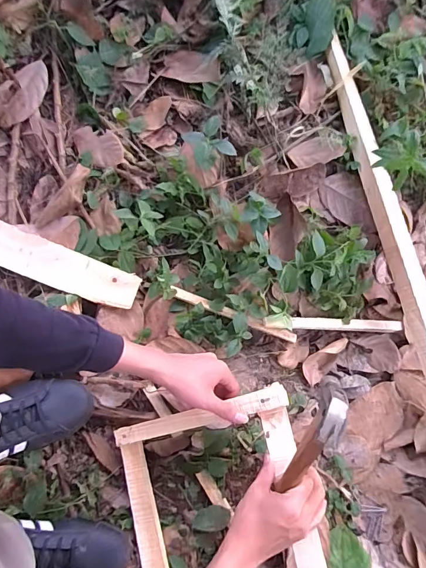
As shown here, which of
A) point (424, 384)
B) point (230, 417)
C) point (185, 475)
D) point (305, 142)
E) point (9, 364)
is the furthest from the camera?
point (305, 142)

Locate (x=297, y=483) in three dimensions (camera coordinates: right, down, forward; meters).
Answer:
(0.102, 0.245, 0.465)

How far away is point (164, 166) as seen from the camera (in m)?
0.72

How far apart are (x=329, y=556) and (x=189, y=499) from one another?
0.22m

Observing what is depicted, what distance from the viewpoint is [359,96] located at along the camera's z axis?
711 millimetres

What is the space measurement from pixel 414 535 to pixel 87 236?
69.2 centimetres

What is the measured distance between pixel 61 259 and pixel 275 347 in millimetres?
386

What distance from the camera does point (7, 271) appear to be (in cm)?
63.3

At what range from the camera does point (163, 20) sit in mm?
785

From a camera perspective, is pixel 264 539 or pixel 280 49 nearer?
pixel 264 539

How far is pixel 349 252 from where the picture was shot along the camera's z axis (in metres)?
0.64

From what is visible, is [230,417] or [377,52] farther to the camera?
[377,52]

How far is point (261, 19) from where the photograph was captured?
75.2 cm

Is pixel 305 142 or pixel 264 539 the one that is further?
pixel 305 142

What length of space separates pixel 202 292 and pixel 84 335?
0.901 feet

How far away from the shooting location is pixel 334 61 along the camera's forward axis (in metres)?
0.74

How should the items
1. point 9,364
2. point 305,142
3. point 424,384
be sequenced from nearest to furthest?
point 9,364 → point 424,384 → point 305,142

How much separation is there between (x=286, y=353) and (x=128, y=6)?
737 millimetres

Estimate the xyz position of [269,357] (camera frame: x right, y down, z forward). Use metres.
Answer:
(0.096, 0.129, 0.669)

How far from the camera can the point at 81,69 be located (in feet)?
2.32

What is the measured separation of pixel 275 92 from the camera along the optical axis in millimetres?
732

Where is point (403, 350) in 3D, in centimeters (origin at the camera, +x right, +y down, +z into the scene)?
(32.4, 11.7, 67.8)

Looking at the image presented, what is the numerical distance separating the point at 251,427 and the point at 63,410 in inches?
11.72
